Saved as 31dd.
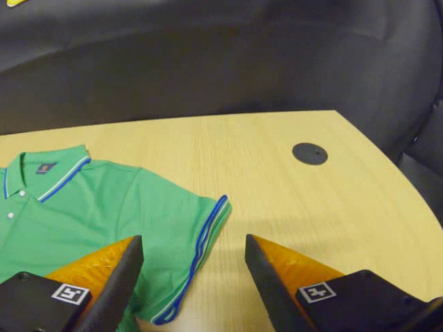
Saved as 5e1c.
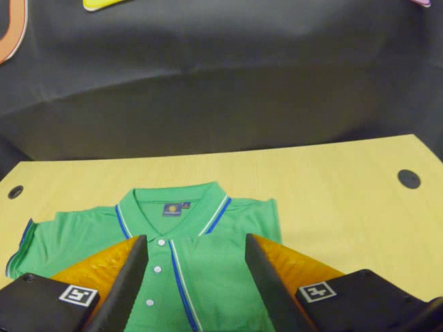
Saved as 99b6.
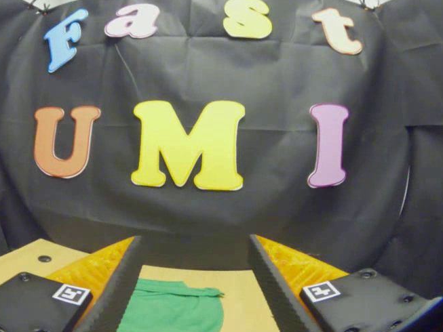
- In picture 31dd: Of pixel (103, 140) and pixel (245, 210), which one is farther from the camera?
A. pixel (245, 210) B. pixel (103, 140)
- B
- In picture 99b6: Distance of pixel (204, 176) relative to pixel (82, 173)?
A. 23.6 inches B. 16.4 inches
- B
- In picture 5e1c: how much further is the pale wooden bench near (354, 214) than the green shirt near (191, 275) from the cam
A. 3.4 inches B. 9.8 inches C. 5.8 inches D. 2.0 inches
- D
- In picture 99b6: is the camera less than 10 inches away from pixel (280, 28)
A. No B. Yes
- A
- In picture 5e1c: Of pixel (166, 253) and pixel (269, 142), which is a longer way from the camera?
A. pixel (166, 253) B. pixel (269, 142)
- B
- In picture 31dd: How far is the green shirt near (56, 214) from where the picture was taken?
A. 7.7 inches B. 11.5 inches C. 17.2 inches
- A
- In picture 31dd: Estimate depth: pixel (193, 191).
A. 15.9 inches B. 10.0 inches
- B
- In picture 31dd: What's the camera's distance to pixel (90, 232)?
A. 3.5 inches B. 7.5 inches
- B
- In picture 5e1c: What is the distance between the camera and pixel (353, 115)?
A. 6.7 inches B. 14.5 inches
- B
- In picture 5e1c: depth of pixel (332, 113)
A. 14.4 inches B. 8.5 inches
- A
